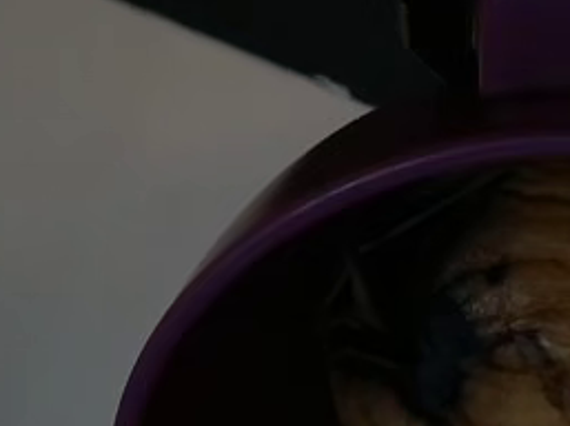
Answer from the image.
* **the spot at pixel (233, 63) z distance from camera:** 0.672 m
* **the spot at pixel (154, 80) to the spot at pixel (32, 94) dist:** 0.096 m
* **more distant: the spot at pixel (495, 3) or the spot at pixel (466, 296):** the spot at pixel (466, 296)
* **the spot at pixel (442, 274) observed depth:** 0.105 m
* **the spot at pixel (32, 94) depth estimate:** 0.707 m
